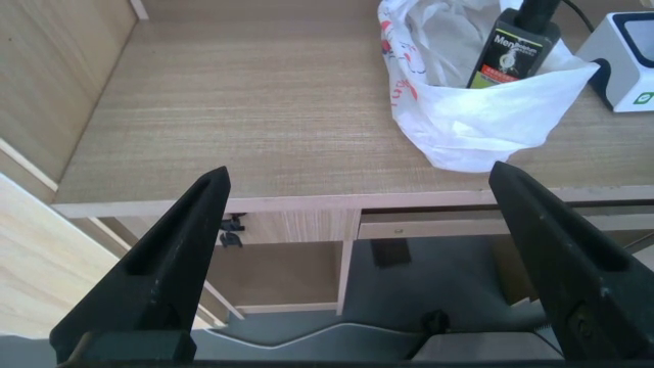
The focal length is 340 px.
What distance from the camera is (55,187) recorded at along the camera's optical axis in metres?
0.34

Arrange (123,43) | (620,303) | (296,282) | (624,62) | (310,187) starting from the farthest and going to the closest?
(296,282) → (123,43) → (624,62) → (310,187) → (620,303)

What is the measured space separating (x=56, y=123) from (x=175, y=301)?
1.215 feet

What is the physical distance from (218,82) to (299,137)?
0.468 ft

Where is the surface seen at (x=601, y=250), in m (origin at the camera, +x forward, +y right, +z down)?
(0.085, 0.068, 0.015)

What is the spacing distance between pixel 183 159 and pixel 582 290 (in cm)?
35.7

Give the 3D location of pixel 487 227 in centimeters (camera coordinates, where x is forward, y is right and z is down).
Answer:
(46.6, 21.9, 4.9)

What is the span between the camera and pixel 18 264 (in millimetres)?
449

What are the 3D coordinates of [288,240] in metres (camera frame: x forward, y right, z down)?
(0.458, -0.056, 0.067)

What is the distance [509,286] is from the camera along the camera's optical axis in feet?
3.08

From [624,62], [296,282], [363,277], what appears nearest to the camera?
[624,62]

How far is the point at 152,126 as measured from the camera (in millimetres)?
383

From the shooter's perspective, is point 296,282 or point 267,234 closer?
point 267,234

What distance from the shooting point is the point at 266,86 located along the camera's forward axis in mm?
424

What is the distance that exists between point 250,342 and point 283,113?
2.387 ft

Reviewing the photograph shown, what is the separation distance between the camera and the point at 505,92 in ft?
0.95

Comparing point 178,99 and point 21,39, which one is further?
point 178,99

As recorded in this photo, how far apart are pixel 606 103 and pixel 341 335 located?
0.77 metres

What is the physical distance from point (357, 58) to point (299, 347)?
2.470 ft

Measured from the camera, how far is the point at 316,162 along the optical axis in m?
0.36

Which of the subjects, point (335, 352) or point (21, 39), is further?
point (335, 352)

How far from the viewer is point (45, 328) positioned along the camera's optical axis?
73.7cm

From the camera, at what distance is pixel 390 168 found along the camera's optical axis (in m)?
0.36
